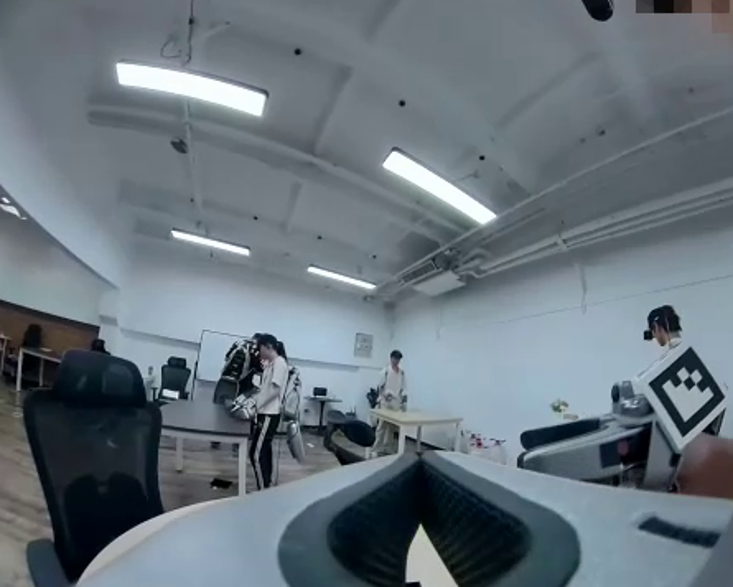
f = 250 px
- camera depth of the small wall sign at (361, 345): 583 cm
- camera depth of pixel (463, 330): 401 cm
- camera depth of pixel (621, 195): 191 cm
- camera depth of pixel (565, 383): 219 cm
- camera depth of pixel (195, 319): 454 cm
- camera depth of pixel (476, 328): 375 cm
